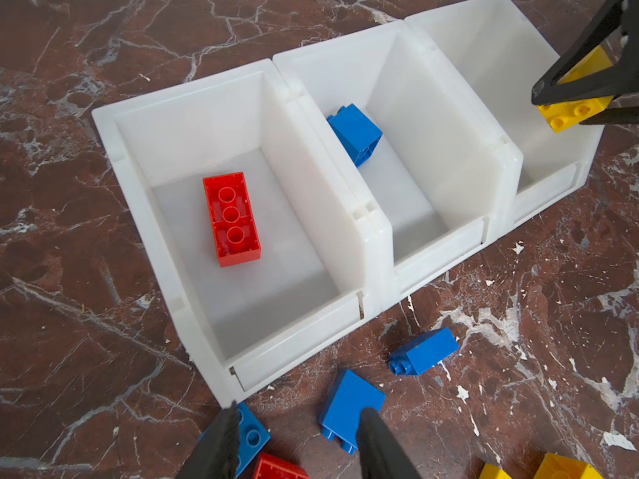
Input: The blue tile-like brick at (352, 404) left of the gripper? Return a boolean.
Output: false
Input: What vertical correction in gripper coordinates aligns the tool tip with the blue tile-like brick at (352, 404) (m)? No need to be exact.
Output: down: 0.10 meters
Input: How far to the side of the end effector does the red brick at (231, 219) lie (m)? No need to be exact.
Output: left: 0.05 meters
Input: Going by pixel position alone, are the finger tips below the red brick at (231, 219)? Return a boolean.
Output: true
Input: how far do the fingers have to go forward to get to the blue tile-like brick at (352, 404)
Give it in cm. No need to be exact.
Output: 8 centimeters
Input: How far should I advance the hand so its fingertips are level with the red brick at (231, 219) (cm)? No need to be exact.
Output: 17 centimeters
